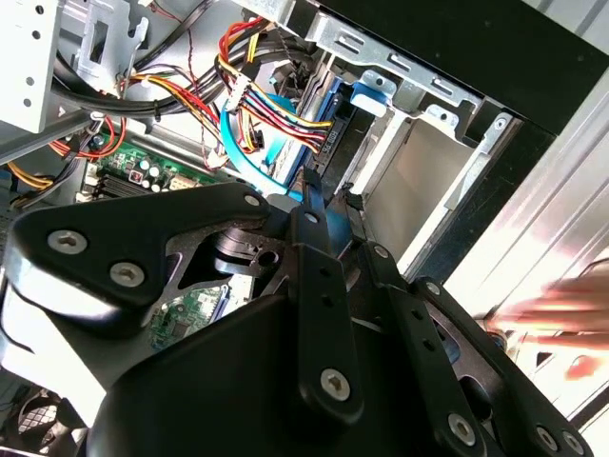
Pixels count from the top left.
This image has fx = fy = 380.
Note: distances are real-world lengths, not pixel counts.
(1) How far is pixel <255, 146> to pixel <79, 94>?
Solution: 116 millimeters.
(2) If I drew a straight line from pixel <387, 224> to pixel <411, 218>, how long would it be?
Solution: 40 millimeters.
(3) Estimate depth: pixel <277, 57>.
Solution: 246 millimeters.
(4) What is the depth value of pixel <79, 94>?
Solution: 226 millimeters.
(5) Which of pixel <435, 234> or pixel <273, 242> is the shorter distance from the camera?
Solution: Pixel <273, 242>.
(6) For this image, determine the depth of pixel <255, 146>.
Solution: 282 millimeters.
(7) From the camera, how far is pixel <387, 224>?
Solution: 298 millimeters.
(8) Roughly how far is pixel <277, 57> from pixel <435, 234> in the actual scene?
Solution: 152 millimeters.
